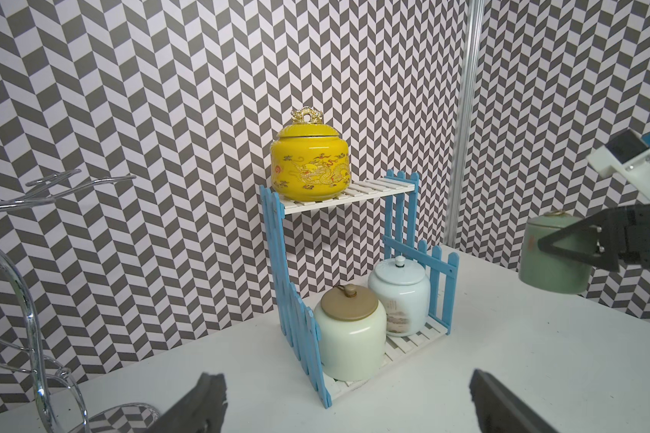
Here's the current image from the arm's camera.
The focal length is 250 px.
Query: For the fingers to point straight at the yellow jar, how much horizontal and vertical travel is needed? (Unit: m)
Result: Left by 0.037 metres, then up by 0.018 metres
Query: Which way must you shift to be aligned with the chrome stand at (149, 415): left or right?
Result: Left
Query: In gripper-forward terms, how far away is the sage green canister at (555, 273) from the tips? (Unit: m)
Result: 0.222 metres
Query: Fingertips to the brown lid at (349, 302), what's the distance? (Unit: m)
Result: 0.338 metres
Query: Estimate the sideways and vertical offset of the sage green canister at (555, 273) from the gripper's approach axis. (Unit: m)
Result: Right by 0.294 metres, then down by 0.110 metres
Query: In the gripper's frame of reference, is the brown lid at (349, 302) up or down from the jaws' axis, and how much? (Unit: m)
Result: Down by 0.200 metres
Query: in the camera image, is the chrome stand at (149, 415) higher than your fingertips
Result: No
